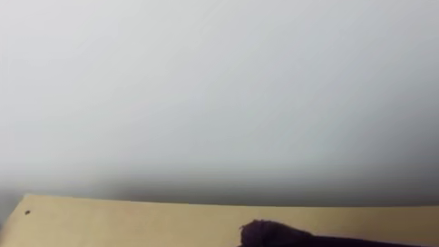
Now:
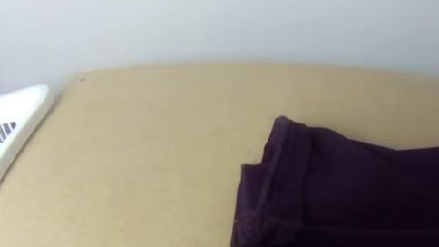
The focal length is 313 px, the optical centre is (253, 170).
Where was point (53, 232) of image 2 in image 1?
out of view
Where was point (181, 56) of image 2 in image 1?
[160, 164]
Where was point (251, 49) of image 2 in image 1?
[253, 159]
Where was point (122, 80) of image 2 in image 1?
[71, 226]
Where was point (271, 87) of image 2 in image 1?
out of view
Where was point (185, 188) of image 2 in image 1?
out of view
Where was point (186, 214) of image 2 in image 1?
out of view
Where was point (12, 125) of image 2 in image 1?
out of view
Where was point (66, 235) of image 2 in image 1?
out of view
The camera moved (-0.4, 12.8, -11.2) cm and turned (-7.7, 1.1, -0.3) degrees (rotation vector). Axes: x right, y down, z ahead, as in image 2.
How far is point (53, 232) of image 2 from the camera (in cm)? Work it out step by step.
In image 1: out of view, so can't triangulate
Depth ≈ 19.8 cm
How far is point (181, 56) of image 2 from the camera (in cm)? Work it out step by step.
In image 1: (160, 164)
Lens distortion: too large to triangulate
Depth ≈ 47.9 cm
